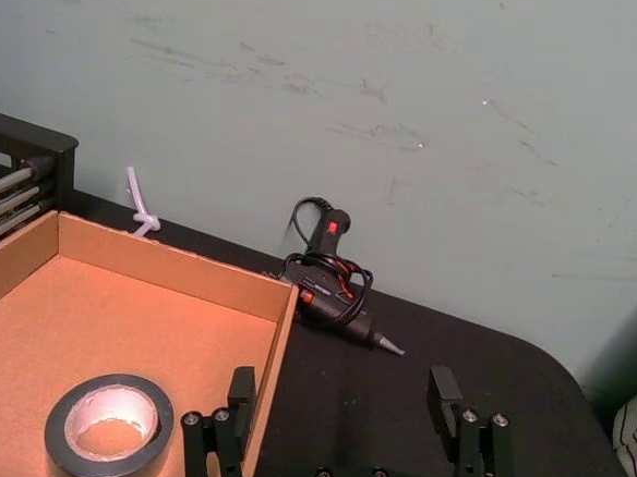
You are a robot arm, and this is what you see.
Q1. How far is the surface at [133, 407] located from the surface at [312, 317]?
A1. 15.5 centimetres

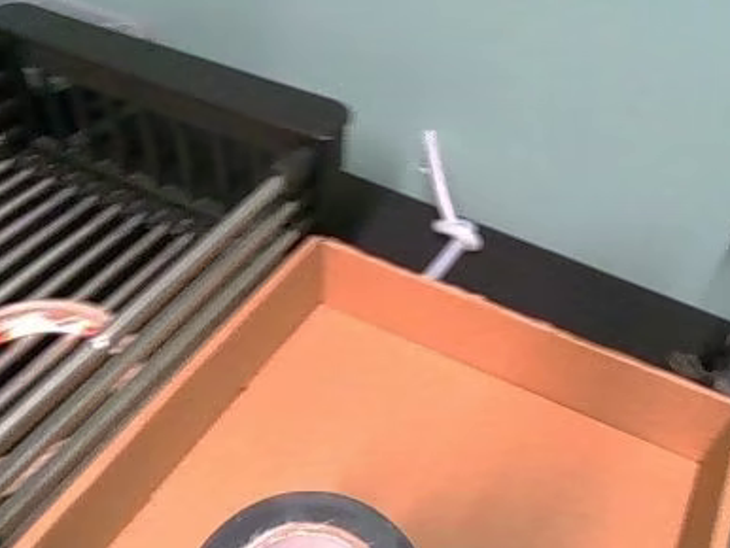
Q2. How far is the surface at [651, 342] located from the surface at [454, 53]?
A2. 17.3 centimetres

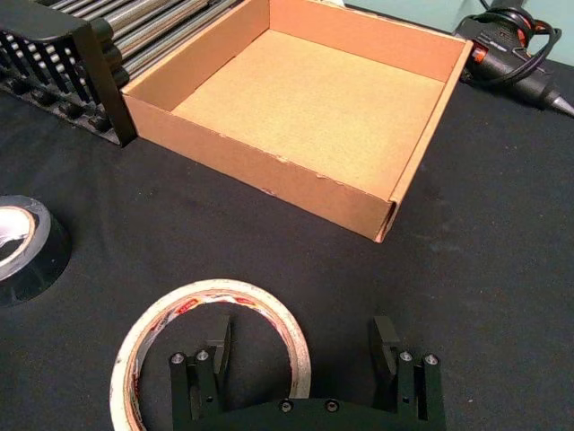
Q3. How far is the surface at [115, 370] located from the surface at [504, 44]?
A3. 36.2 centimetres

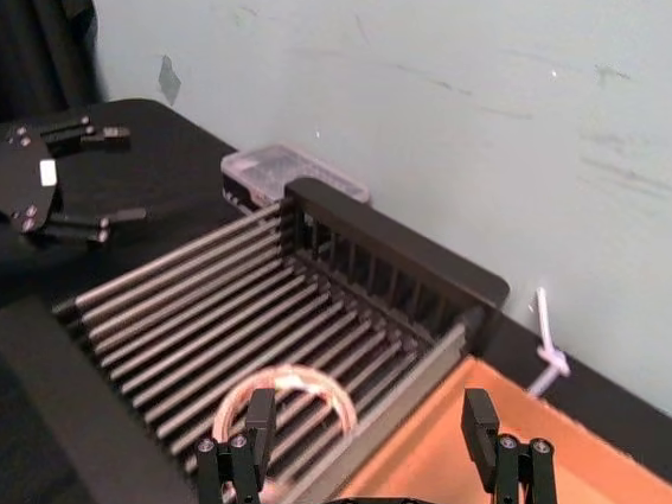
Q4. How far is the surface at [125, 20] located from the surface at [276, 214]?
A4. 60.0 centimetres

